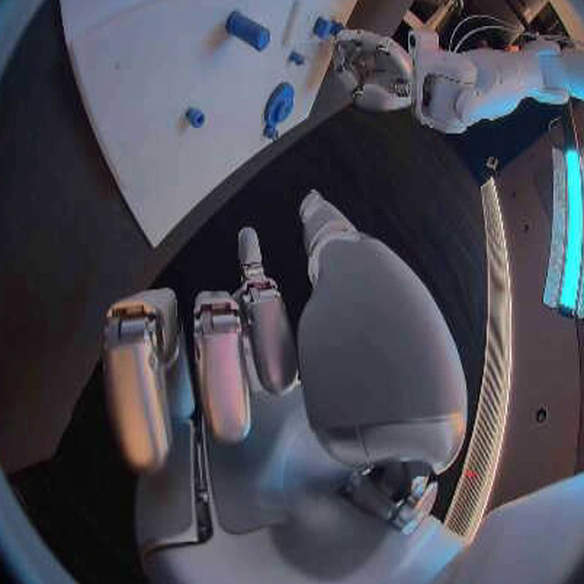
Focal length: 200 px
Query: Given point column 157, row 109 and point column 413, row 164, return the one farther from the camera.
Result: Point column 413, row 164
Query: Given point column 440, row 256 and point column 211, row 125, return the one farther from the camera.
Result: Point column 440, row 256
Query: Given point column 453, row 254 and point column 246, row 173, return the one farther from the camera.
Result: Point column 453, row 254
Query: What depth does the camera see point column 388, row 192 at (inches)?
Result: 40.2 in
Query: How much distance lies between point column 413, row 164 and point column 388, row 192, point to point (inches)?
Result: 19.5 in
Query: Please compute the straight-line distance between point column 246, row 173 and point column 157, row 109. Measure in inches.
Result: 9.8 in
